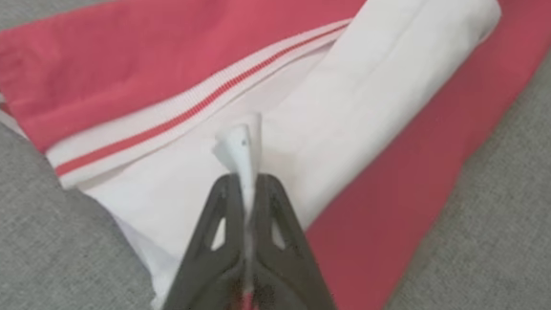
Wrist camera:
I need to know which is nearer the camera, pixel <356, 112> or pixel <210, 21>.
pixel <356, 112>
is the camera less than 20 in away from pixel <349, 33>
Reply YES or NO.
YES
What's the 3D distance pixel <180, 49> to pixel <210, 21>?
0.7 in
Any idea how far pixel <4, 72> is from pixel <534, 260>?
7.9 in
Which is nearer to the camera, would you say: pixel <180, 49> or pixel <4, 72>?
pixel <4, 72>
